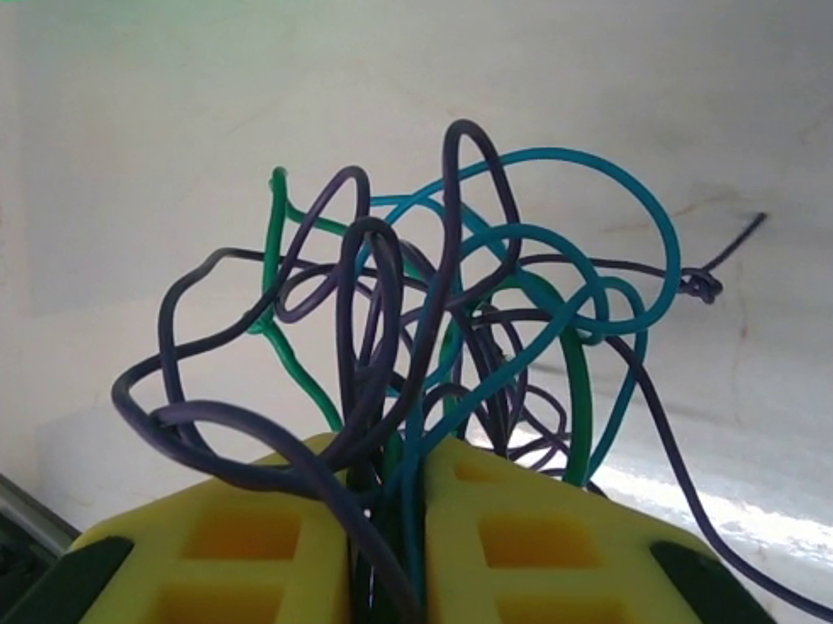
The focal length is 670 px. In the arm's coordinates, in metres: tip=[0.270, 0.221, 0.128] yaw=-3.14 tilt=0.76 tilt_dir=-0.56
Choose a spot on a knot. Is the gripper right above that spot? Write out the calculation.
Knot: pixel (701, 284)
Where the gripper would land: (652, 321)
Error right in the picture: about 0.013 m
Error up in the picture: about 0.012 m
Picture right, in the arm's axes = (cos(yaw), sin(yaw)) = (cos(-3.14), sin(-3.14)) = (-1.000, -0.002)
Picture up, in the arm's axes = (-sin(yaw), cos(yaw)) = (0.002, -1.000)
Move = error right * picture right + error up * picture up = 0.013 * (-1.000, -0.002) + 0.012 * (0.002, -1.000) = (-0.013, -0.012) m
New position = tip + move = (0.270, 0.221) + (-0.013, -0.012) = (0.257, 0.209) m
Distance to move = sqrt((-0.013)^2 + (-0.012)^2) = 0.018 m
Lined up (within 0.02 m)? 0.018 < 0.02, so yes
